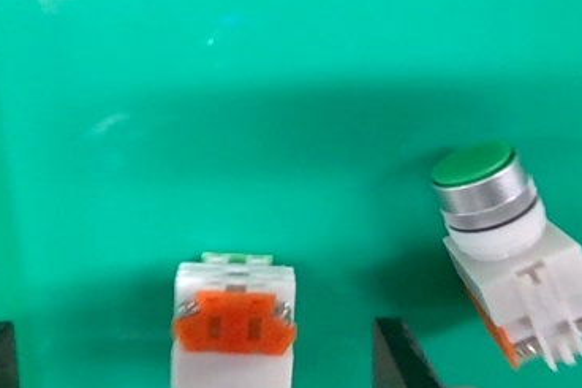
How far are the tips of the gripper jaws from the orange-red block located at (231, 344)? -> ~0.021 metres
